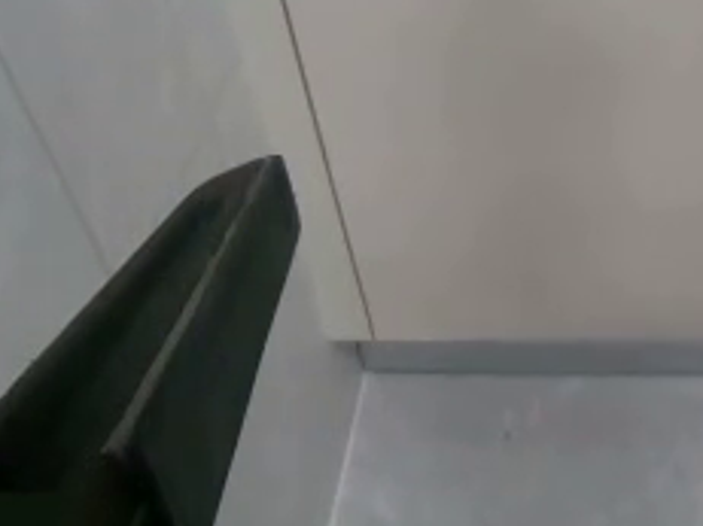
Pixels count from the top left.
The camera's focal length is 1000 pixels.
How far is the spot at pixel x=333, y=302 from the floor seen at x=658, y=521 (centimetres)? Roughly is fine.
32 cm.
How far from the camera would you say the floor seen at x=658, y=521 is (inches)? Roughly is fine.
31 in.
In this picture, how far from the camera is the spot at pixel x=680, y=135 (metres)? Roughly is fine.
0.64 m.
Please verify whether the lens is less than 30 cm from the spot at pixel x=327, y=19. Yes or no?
No.
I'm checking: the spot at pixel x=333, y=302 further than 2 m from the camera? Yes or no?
No.
